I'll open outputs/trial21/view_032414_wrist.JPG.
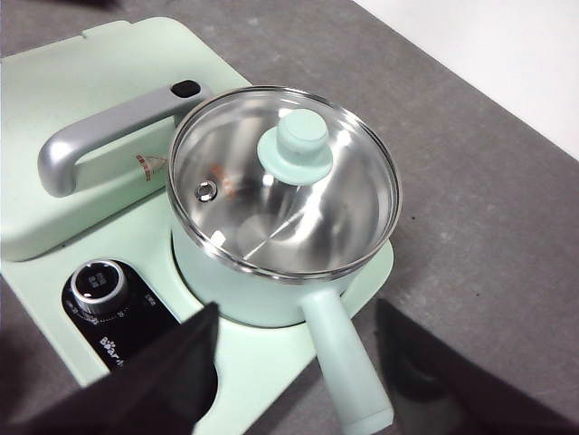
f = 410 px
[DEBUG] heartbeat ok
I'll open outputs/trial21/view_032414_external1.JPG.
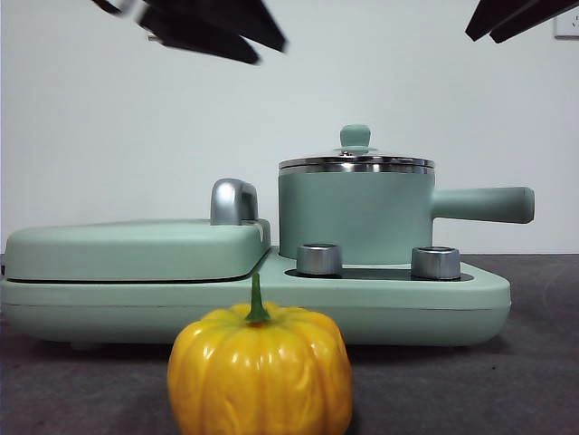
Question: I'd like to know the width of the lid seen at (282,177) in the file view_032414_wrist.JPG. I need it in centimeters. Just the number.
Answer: 15.5

